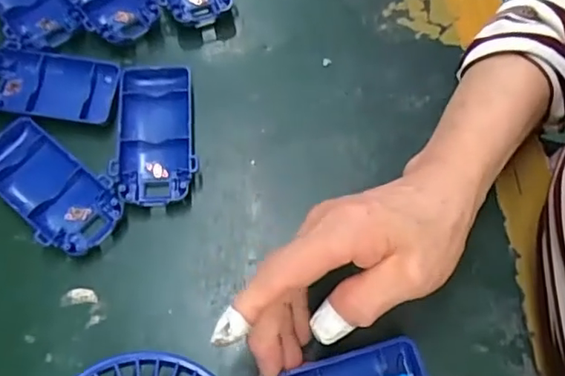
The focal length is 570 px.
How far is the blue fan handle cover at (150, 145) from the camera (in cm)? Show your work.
Endpoints: (151, 67), (156, 207)
Real span ≈ 8.8 cm
Span in pixels = √((156 − 151)² + (207 − 67)²) = 140 px
Depth = focal length × real span / span in pixels = 570 × 8.8 / 140 = 35.8 cm
